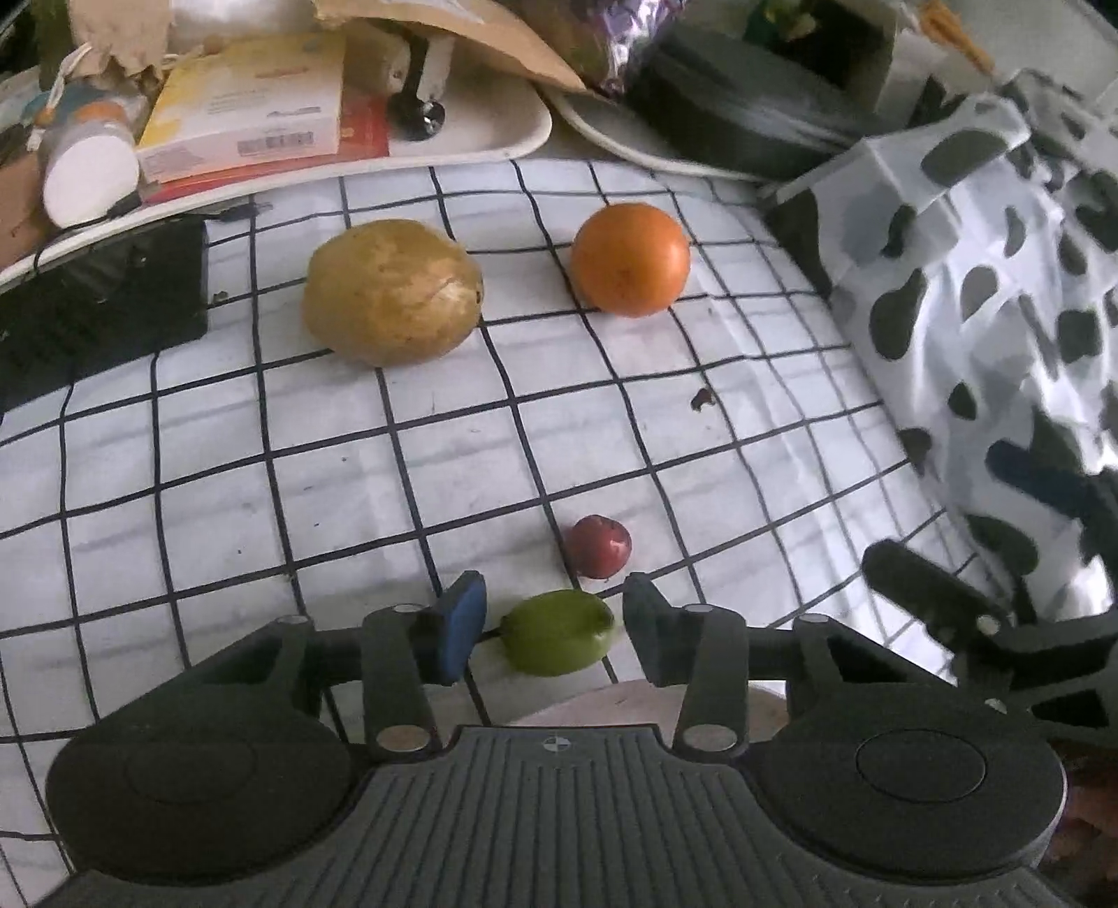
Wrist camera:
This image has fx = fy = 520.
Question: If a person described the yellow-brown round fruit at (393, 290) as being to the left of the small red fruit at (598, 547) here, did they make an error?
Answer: no

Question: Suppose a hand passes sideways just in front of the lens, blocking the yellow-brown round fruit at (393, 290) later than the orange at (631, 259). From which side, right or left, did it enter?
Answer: right

